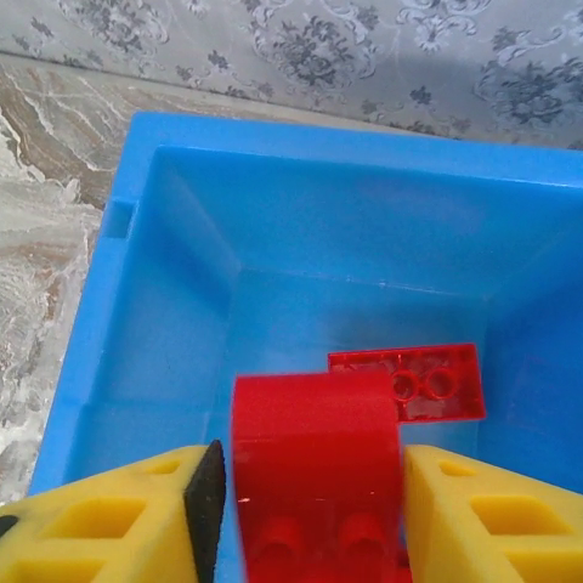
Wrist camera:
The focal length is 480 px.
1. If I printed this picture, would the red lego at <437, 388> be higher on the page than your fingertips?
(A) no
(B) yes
B
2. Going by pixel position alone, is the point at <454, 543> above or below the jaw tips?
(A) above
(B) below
B
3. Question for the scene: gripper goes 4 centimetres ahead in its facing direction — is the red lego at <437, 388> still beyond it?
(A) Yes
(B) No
A
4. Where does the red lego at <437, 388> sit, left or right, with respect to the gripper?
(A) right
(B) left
A
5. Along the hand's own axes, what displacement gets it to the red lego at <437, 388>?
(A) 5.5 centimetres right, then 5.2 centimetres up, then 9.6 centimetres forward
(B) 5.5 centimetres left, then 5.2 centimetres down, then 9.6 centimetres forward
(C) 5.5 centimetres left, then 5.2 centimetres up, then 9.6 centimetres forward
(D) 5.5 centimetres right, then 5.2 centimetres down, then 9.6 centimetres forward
D
